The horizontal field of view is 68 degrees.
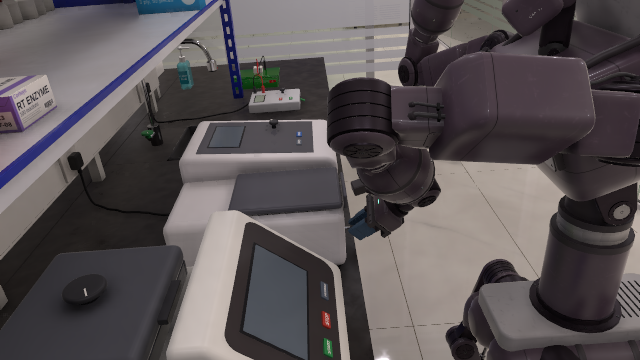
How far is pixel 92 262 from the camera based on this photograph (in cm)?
71.5

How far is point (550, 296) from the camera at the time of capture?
1.100m

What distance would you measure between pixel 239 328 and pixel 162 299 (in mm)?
151

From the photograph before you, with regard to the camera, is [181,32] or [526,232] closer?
[181,32]

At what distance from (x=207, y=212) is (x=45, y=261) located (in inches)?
17.01

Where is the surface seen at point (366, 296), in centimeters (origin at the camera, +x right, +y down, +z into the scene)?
(20.2, 50.6, 208.2)

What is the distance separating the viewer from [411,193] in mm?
834

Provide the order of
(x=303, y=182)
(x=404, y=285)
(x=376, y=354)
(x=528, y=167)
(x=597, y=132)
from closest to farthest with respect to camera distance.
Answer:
(x=597, y=132)
(x=303, y=182)
(x=376, y=354)
(x=404, y=285)
(x=528, y=167)

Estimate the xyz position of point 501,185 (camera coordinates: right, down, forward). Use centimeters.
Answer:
(108.0, 3.3, 285.1)

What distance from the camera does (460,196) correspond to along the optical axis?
2.771 meters

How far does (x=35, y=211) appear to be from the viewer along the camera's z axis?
1.084 metres

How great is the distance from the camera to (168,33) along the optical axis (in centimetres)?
120.4

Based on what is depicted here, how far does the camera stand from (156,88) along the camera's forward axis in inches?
83.64

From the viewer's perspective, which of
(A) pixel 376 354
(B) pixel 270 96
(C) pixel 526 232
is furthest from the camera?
(C) pixel 526 232

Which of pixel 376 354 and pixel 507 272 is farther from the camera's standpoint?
pixel 376 354

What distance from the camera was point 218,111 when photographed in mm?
1936

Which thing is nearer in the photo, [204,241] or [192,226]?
[204,241]

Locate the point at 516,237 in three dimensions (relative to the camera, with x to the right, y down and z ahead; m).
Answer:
(0.979, 0.286, 2.386)

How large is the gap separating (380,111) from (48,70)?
0.689 metres

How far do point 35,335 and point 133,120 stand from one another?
4.730ft

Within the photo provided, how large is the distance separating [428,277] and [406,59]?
1.116m

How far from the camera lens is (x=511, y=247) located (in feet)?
7.604

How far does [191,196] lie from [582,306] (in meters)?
0.889
